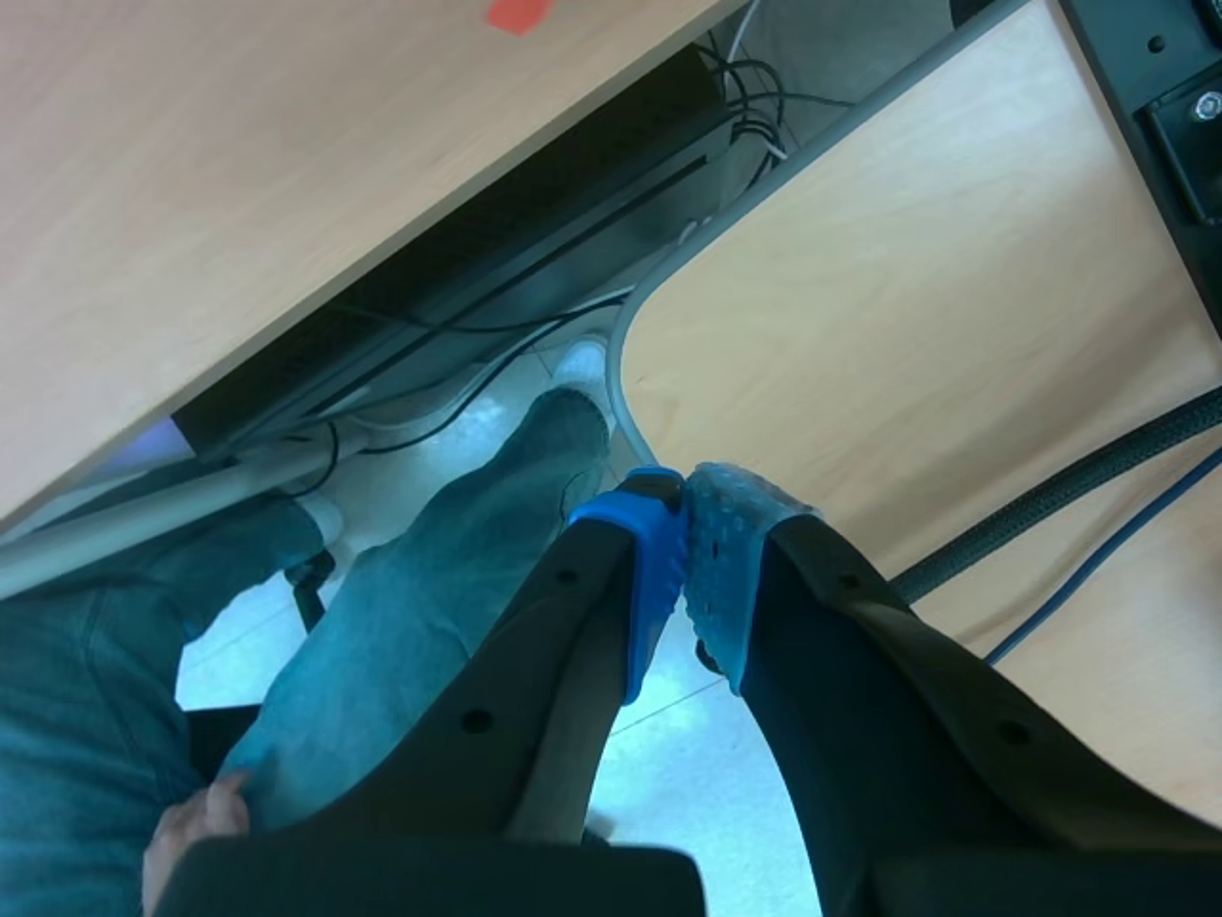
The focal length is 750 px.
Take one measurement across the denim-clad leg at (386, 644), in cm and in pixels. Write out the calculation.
Real size ≈ 60.1 cm
Edge pixels: (253, 820), (576, 394)
Size in the image = √((576 - 253)² + (820 - 394)²) = 535 px
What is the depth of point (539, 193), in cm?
50.0
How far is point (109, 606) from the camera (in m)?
0.802
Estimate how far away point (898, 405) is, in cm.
34.2
